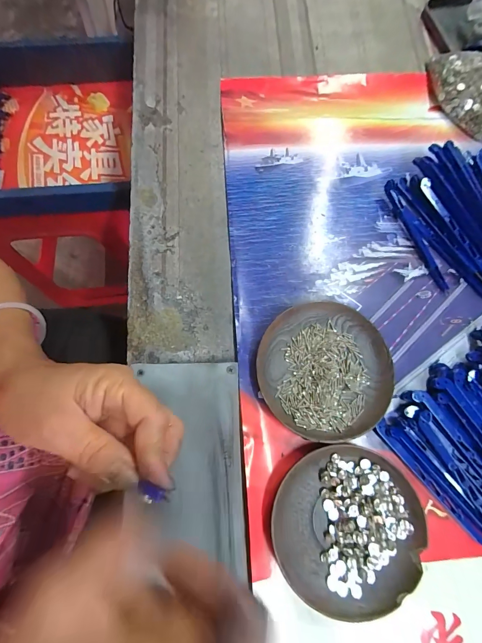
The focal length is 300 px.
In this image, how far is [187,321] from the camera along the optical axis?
0.933 feet

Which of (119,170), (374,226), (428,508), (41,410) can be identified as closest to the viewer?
(41,410)

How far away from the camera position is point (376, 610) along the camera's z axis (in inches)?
8.59

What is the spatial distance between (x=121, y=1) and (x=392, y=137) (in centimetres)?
88.6

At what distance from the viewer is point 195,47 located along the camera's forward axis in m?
0.373

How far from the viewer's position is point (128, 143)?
0.527 m

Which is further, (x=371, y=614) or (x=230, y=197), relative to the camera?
(x=230, y=197)

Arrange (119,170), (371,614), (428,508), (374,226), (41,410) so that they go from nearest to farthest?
(41,410), (371,614), (428,508), (374,226), (119,170)

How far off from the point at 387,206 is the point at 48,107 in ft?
2.012

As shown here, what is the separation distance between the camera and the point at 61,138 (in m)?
0.533

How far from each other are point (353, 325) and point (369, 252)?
8.5 cm

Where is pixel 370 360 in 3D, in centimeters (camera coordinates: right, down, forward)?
(11.6, 3.5, 27.1)

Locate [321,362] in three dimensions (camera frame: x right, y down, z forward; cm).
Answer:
(7.2, 3.7, 27.0)

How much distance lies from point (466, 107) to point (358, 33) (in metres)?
0.173

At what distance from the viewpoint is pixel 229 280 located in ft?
0.973

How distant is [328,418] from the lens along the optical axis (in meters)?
0.255

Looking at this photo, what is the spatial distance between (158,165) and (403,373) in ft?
1.064

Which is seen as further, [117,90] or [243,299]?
[117,90]

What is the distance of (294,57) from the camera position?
14.71 inches

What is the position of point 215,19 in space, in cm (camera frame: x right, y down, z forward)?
(-3.3, -38.4, 38.5)

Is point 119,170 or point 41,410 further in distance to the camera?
point 119,170

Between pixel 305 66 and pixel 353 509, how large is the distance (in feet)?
1.557

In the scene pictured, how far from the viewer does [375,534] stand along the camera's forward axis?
0.748ft
